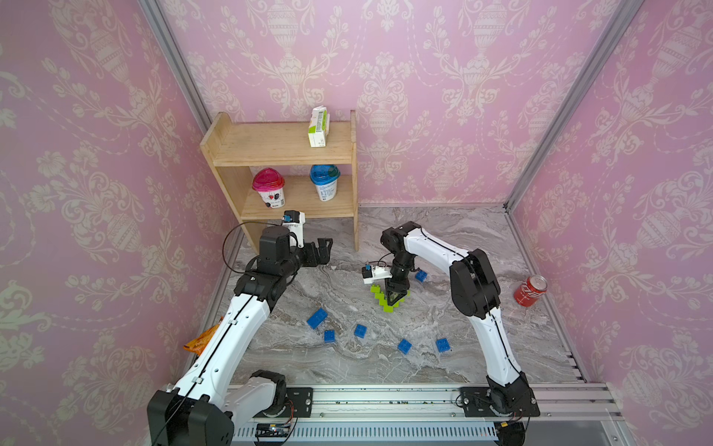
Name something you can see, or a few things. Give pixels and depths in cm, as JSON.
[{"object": "blue lid yogurt cup", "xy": [326, 176], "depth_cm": 87.8}, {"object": "blue large lego", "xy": [320, 314], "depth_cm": 90.0}, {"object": "blue small lego", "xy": [443, 345], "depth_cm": 83.5}, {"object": "wooden two-tier shelf", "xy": [233, 160], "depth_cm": 74.0}, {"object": "blue small lego", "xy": [404, 345], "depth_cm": 83.4}, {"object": "blue small lego", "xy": [360, 330], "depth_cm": 86.3}]
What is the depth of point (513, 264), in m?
1.04
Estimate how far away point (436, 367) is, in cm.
81.1
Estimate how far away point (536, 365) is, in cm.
81.3
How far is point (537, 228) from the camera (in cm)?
108.4
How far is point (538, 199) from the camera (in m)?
1.08
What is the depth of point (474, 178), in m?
1.15
